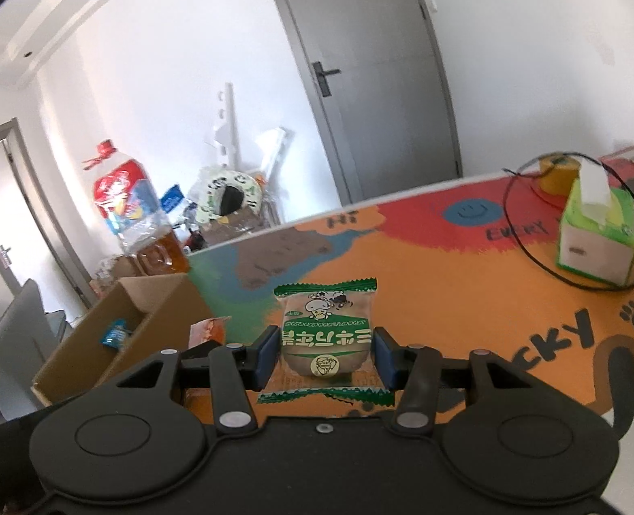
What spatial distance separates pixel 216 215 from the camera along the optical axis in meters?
1.76

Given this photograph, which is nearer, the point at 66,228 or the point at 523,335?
the point at 523,335

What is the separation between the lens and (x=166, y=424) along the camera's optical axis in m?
0.05

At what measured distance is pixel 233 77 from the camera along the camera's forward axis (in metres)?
1.61

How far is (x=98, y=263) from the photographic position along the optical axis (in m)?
2.34

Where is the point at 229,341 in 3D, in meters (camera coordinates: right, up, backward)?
(-0.106, -0.101, -0.347)

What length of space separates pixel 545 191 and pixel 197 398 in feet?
1.90

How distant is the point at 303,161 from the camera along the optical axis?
74.73 inches

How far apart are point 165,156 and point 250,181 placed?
805 mm

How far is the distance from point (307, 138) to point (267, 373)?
1886mm

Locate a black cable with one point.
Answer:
(519, 237)

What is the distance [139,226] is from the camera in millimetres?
467

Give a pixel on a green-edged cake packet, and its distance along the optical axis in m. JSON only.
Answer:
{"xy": [325, 338], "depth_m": 0.128}

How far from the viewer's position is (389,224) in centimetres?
46.3

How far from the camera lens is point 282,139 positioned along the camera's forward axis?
1710 mm

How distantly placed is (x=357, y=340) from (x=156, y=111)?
2.21 meters

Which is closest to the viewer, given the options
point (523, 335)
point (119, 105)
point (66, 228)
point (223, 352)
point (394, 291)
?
point (223, 352)

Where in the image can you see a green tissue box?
(596, 233)

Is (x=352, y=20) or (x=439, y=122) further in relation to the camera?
(x=439, y=122)

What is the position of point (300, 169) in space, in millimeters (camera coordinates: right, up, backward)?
(-110, 578, -1928)
